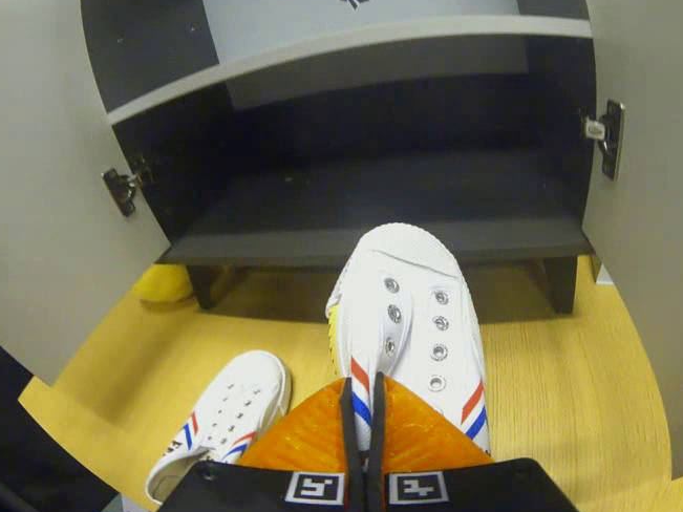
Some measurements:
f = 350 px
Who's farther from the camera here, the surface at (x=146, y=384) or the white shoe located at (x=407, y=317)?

The surface at (x=146, y=384)

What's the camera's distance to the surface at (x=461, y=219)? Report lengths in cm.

About 31.3 centimetres

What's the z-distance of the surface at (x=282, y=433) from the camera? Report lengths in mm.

About 96 millimetres

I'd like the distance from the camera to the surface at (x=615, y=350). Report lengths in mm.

About 257 millimetres

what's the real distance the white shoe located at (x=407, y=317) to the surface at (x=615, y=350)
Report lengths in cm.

About 29.3 centimetres

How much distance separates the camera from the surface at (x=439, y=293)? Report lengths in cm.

About 16.3 centimetres

